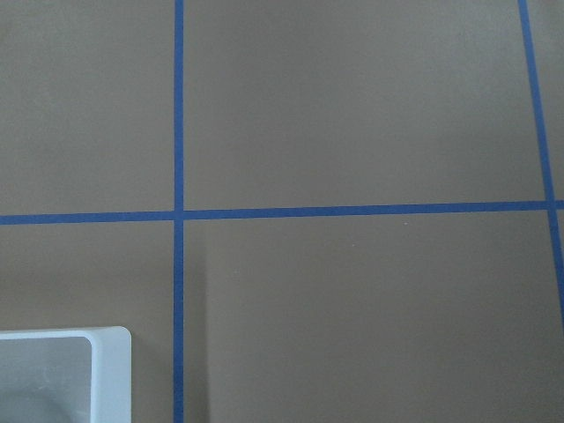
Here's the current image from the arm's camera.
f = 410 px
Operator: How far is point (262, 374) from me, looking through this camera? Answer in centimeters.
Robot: 41.0 cm
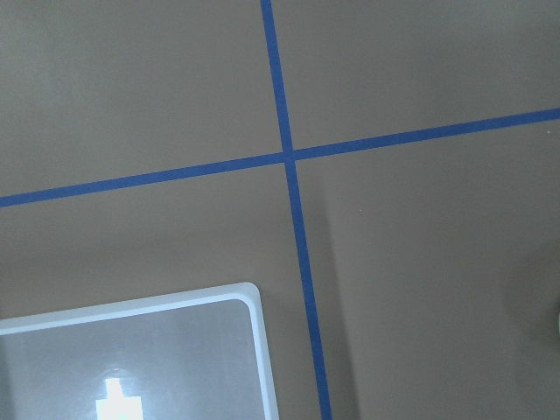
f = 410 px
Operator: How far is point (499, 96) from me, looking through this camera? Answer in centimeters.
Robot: 38.3 cm
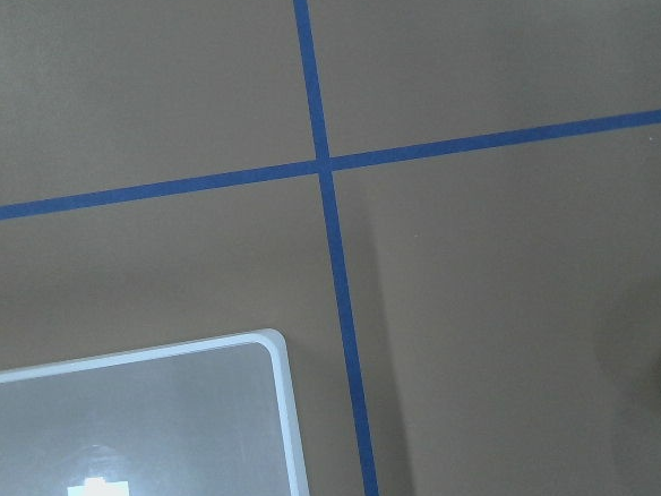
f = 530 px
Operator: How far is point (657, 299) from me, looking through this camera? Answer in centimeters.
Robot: 37.8 cm
